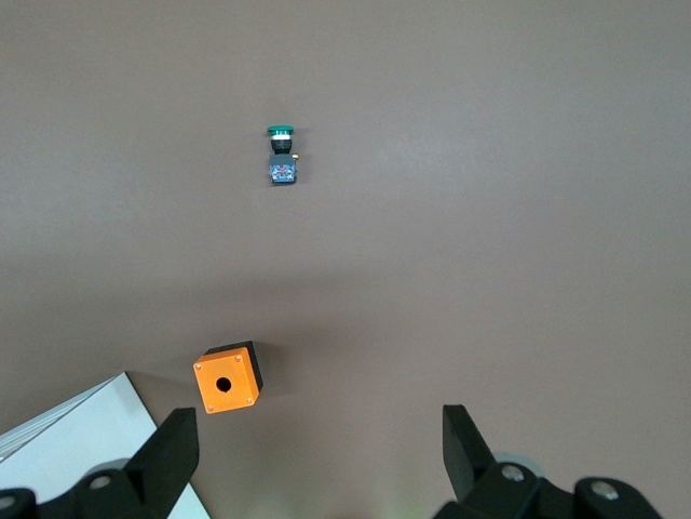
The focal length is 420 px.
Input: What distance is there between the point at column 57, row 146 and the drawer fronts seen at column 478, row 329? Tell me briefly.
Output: I'd need a view that shows the drawer fronts, and this one doesn't.
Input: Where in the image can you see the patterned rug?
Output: This photo doesn't show any patterned rug.
